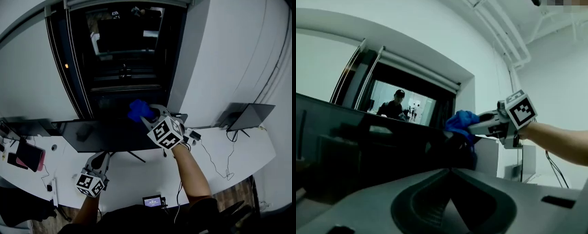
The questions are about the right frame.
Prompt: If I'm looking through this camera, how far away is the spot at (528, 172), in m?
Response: 0.759 m

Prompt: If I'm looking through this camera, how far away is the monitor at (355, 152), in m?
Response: 0.140 m

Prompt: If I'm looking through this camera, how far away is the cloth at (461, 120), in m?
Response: 0.282 m

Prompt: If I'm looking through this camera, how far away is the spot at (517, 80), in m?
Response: 1.564 m

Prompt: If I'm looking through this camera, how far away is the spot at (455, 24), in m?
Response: 0.893 m

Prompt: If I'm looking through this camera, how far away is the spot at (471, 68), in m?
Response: 0.824 m

